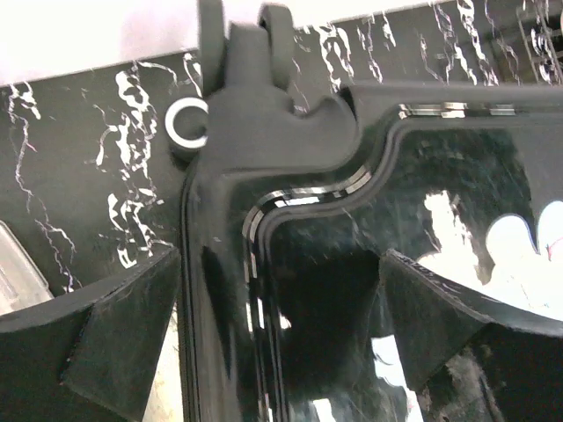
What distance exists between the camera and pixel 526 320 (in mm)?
74

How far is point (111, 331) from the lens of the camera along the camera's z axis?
91 mm

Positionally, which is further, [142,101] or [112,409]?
[142,101]

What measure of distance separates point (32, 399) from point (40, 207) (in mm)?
314

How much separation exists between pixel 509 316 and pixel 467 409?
0.024 meters

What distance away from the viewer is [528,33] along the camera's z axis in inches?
19.26

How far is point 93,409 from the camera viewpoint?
84 millimetres

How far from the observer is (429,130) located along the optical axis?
16.0 centimetres

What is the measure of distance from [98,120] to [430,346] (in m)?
0.357

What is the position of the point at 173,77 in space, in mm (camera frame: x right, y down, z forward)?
(-115, -145, 361)

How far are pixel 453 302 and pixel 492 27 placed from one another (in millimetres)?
540

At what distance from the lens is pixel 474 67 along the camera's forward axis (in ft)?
1.512

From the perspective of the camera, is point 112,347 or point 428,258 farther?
point 428,258

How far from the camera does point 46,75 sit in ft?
1.076

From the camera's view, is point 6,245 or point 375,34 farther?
point 375,34

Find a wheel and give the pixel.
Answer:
(212,46)

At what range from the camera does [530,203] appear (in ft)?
0.572

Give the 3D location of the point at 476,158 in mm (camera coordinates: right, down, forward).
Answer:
(95, -27, 167)
